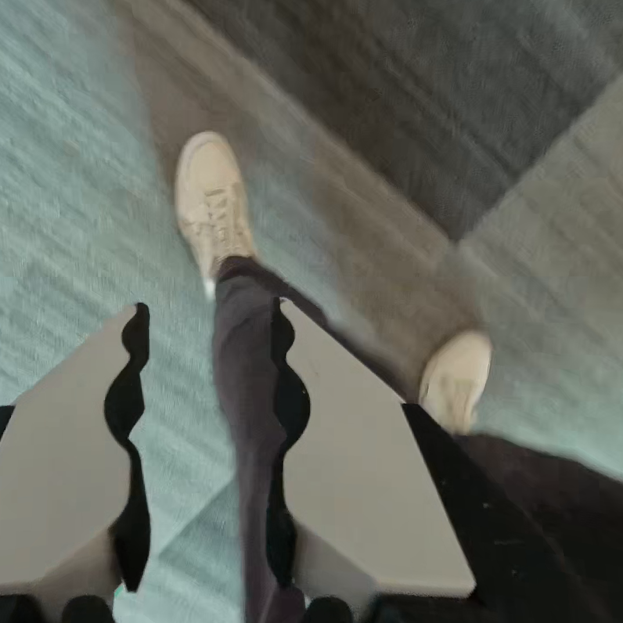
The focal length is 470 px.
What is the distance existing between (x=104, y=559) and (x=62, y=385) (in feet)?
0.14

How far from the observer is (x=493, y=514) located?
0.08 meters

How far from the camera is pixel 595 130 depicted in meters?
0.85

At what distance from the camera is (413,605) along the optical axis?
0.203 ft

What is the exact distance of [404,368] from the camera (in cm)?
93.3

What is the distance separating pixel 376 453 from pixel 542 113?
0.86 m

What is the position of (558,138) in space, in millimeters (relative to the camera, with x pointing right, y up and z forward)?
(360, 254, 844)

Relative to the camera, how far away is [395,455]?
0.283 feet

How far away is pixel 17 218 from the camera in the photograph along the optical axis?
2.439 feet

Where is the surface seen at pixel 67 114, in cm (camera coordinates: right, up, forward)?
(-38.8, 31.0, 71.3)

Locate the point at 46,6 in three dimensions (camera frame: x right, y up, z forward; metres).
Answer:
(-0.391, 0.442, 0.669)

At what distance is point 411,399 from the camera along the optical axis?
955 mm

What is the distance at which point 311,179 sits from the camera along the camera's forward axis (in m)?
0.80

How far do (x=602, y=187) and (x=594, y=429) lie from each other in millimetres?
463

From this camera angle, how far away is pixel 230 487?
0.97m
